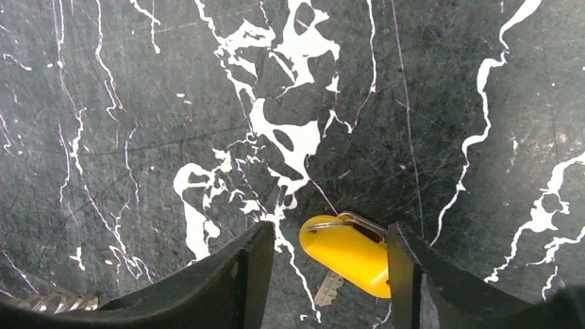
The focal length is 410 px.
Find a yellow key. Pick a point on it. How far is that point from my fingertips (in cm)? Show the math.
Where the fingertips would meet: pixel (328, 230), depth ≈ 14.9 cm
Yellow key: pixel (333, 241), depth ≈ 15.7 cm
Ahead = object depth − fingertip depth = 15.7 − 14.9 = 0.8 cm
Right of the fingertips ≈ 0.2 cm
Down from the fingertips ≈ 0.5 cm
Total distance = √(ahead² + right² + down²) = √(0.8² + 0.2² + 0.5²) = 1.0 cm
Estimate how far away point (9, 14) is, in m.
0.157
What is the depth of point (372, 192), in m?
0.150
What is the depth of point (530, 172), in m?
0.131
